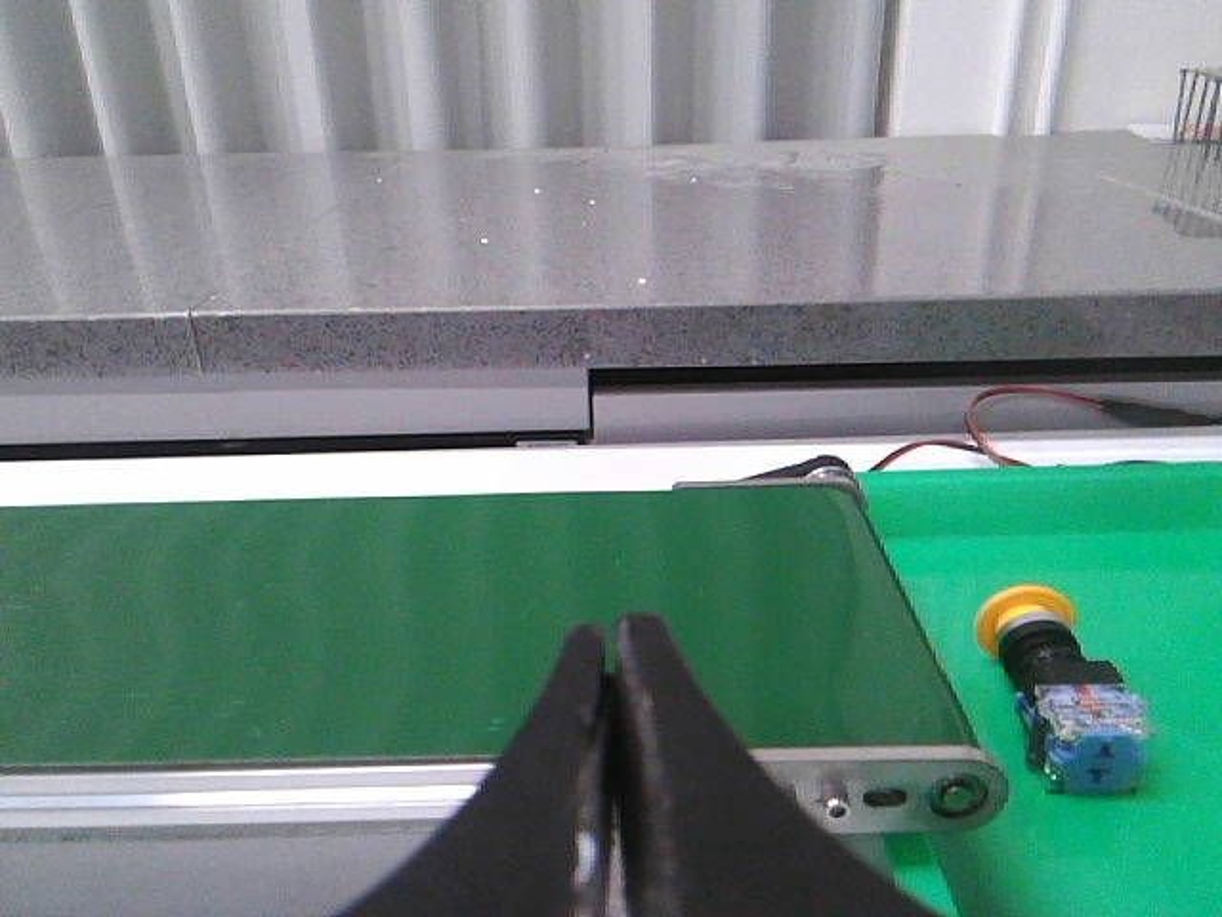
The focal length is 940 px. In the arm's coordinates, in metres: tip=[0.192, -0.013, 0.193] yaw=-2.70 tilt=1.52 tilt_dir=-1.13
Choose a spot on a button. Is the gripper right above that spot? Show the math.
Button: pixel (1058, 686)
Spot straight below the gripper: below the image
Gap right in the image ≈ 0.150 m
Gap up in the image ≈ 0.176 m
Image right, in the arm's axes = (cos(yaw), sin(yaw)) = (cos(-2.70), sin(-2.70)) = (-0.904, -0.427)
Image up, in the arm's axes = (-sin(yaw), cos(yaw)) = (0.427, -0.904)
Move = gap right × image right + gap up × image up = 0.150 × (-0.904, -0.427) + 0.176 × (0.427, -0.904) = (-0.060, -0.223) m
Target = tip + move = (0.192, -0.013) + (-0.060, -0.223) = (0.132, -0.236) m
Distance to move = √((-0.060)² + (-0.223)²) = 0.231 m
Lined up (within 0.02 m)? 0.231 ≥ 0.02, so no
